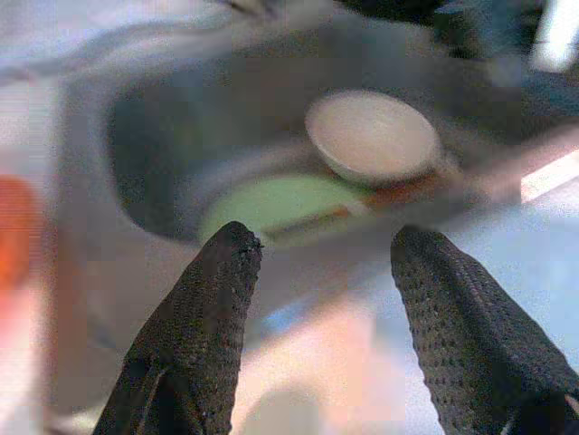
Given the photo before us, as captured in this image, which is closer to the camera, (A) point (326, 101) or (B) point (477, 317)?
(B) point (477, 317)

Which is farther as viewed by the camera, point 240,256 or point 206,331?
point 240,256

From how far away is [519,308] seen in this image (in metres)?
0.066

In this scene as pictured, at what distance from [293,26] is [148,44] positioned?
0.175 metres

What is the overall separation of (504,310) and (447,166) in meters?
0.443

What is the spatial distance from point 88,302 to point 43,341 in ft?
0.072

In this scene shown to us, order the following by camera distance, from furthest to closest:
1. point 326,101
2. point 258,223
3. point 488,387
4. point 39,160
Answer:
1. point 326,101
2. point 258,223
3. point 39,160
4. point 488,387

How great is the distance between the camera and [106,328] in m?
0.156

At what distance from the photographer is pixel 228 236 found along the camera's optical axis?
0.093 m

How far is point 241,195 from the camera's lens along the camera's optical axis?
460mm

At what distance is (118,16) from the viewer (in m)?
0.446

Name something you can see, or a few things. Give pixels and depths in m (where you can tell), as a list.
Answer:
- brown utensil (308,222)
- white bowl (371,136): 0.471 m

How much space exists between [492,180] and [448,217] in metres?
0.037

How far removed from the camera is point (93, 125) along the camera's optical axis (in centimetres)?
30.5

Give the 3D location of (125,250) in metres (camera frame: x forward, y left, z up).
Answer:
(0.190, 0.086, -0.015)

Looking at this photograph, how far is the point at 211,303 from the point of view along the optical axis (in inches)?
2.71

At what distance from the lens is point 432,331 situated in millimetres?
77

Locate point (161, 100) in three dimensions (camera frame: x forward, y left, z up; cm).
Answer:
(41.1, 14.7, 13.7)
